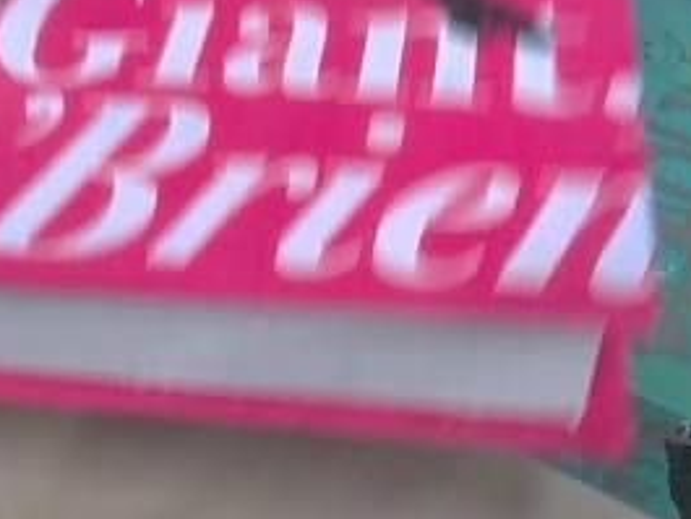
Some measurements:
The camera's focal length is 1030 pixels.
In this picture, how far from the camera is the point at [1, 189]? 17.0 centimetres.
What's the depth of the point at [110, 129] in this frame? 18.2 centimetres.
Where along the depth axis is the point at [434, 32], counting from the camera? 20.3 centimetres.
